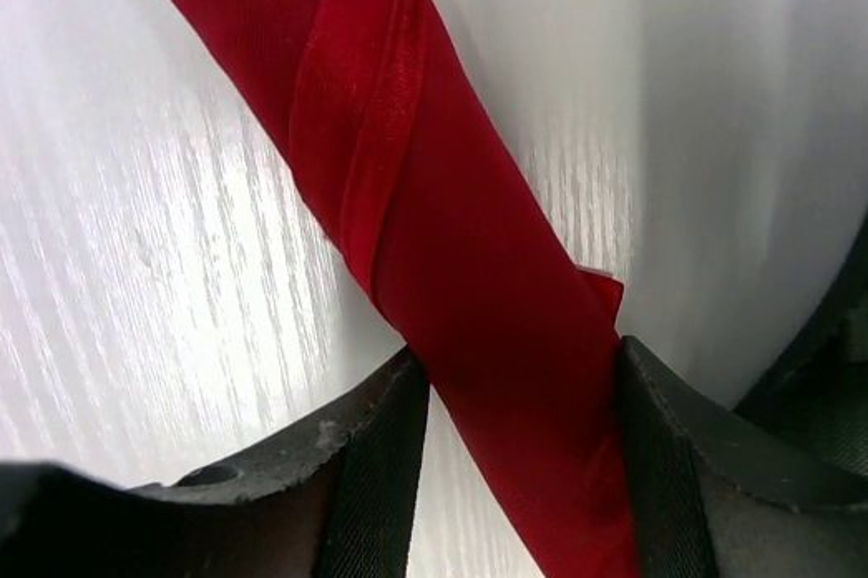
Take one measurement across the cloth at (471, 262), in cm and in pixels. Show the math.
Actual size ≈ 3.9 cm
Edges: (386, 318), (544, 216)
Size in the image = √((544 - 386)² + (318 - 216)²) = 188 px
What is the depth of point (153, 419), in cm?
14.6
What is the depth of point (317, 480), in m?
0.073
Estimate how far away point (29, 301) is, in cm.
13.4
